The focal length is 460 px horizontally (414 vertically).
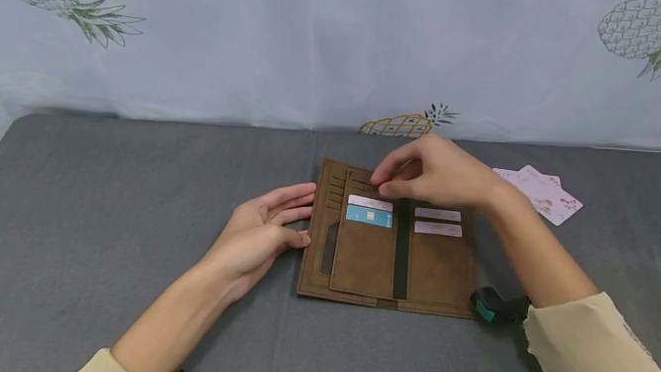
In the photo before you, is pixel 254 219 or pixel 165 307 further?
pixel 254 219

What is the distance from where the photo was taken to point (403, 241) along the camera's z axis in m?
0.519

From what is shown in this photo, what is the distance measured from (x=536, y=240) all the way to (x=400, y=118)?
26.3 centimetres

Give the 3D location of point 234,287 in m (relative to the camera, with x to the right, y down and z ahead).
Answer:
(-0.088, 0.104, 0.429)

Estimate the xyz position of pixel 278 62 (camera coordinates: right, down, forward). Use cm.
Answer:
(-5.9, -15.4, 50.8)

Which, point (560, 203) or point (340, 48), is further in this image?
point (560, 203)

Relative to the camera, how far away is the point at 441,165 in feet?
1.455

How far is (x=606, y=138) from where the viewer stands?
635 millimetres

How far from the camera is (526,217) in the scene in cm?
41.2

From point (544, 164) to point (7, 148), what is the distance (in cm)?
69.8

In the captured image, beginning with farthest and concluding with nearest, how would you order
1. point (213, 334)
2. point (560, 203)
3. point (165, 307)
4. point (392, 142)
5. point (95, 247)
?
point (392, 142) → point (560, 203) → point (95, 247) → point (213, 334) → point (165, 307)

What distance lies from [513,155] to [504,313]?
26.7cm

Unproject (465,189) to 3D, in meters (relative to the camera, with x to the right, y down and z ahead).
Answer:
(0.126, 0.003, 0.427)

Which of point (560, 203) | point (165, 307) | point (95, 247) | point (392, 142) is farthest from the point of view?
point (392, 142)

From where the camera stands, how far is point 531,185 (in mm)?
582

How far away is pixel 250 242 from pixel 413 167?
0.232 metres

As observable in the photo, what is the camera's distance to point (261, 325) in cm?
46.4

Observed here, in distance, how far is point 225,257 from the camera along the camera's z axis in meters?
0.413

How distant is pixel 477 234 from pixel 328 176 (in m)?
0.189

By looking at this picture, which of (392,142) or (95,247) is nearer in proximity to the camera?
(95,247)

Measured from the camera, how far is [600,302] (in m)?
0.370

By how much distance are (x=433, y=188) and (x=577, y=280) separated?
0.496 ft

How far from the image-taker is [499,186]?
423 millimetres
